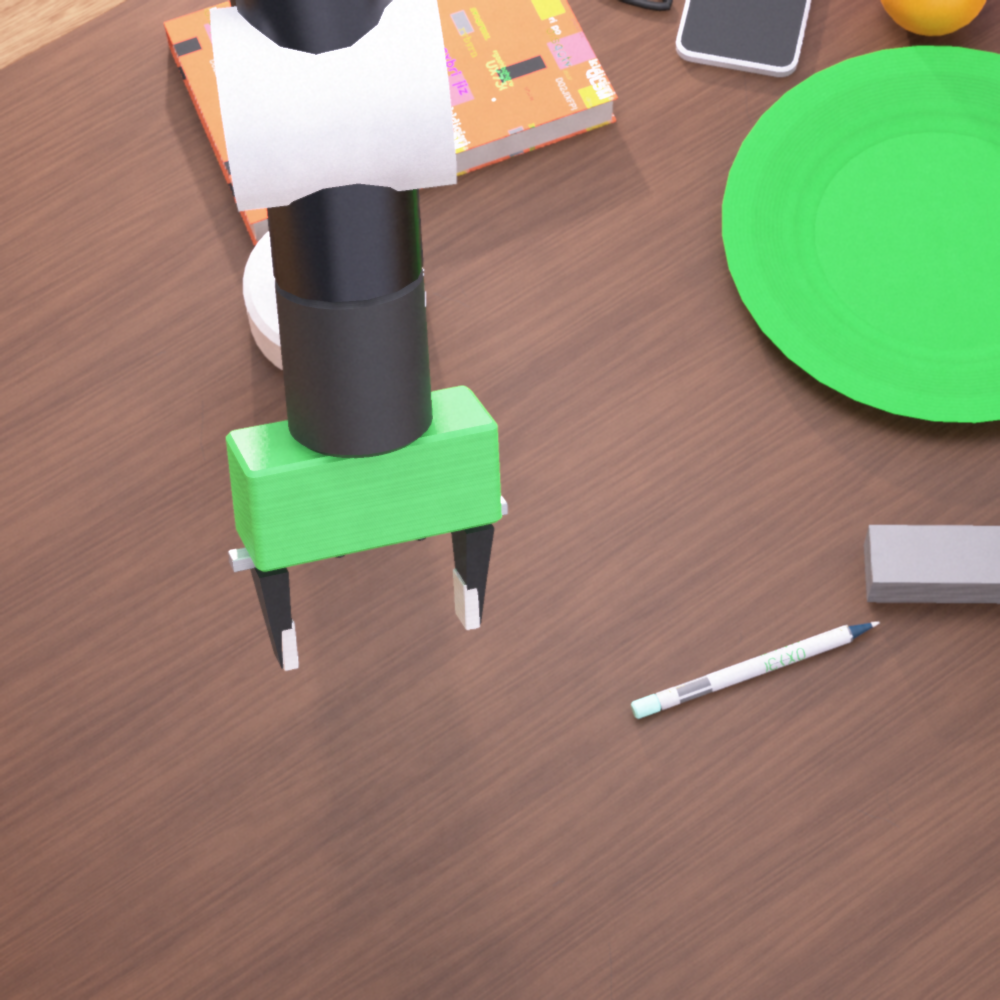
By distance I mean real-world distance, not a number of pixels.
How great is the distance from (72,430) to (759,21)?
0.47 meters

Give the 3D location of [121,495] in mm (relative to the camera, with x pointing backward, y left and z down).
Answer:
(-1303, 202, -2)

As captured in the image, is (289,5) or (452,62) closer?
(289,5)

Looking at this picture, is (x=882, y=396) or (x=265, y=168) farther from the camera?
(x=882, y=396)

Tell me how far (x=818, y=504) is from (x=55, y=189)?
47.0 cm

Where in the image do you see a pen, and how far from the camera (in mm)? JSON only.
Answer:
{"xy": [748, 669], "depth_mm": 1242}

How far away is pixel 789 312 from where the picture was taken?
133.4 centimetres

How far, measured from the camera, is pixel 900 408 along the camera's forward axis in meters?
1.30

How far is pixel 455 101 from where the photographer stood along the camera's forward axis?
138.9cm

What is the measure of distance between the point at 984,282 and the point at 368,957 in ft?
1.66

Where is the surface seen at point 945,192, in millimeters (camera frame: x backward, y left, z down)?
(-1378, -252, -174)

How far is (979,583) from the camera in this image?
124.5 cm

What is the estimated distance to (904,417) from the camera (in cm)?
131.7

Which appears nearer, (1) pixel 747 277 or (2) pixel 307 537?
(2) pixel 307 537

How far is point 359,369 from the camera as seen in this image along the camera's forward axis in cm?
92.7

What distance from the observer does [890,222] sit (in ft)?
4.49

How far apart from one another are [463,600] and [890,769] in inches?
12.22

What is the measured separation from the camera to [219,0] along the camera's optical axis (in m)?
1.45
